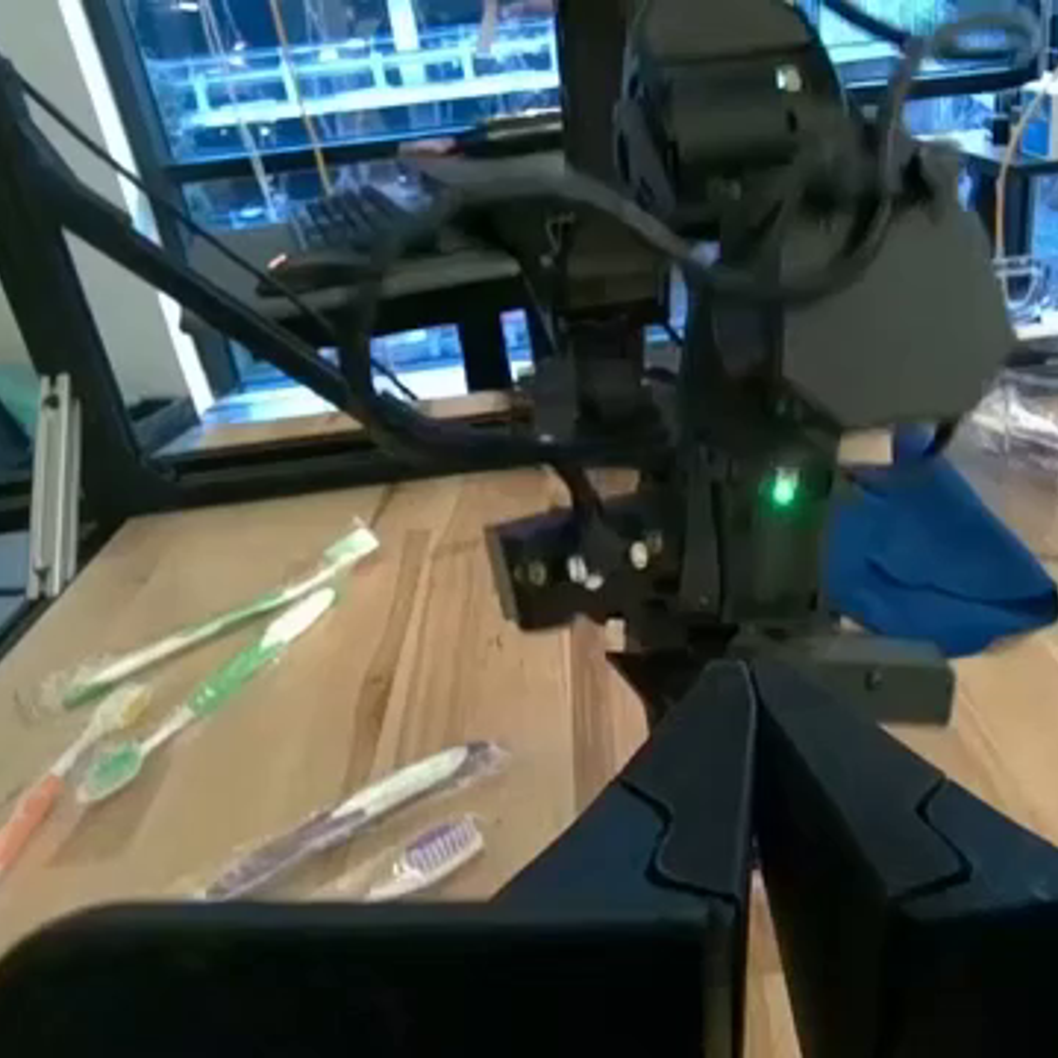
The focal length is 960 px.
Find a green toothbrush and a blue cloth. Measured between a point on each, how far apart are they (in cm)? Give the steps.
Green toothbrush: at (119, 759), depth ≈ 42.4 cm
Blue cloth: at (936, 577), depth ≈ 50.0 cm
Offset in the image plane ≈ 39.3 cm
Depth offset = 50.0 − 42.4 = 7.6 cm
Straight-line distance = √(offset in the image plane² + depth offset²) = √(39.3² + 7.6²) = 40.0 cm
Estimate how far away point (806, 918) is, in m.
0.079
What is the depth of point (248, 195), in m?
3.377
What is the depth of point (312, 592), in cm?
54.5
